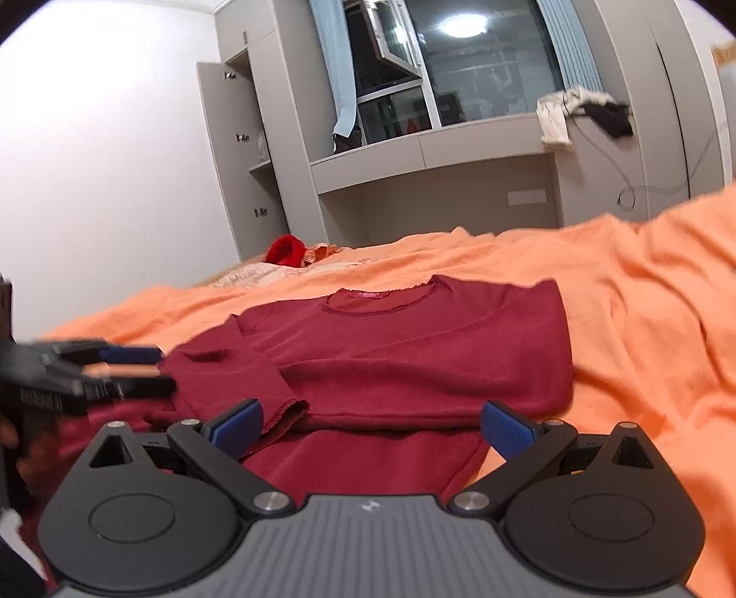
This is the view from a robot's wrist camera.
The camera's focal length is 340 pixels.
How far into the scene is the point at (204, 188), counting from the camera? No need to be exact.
6 feet.
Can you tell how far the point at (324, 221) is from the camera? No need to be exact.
7 feet.
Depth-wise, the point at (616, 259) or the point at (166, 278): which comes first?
The point at (616, 259).
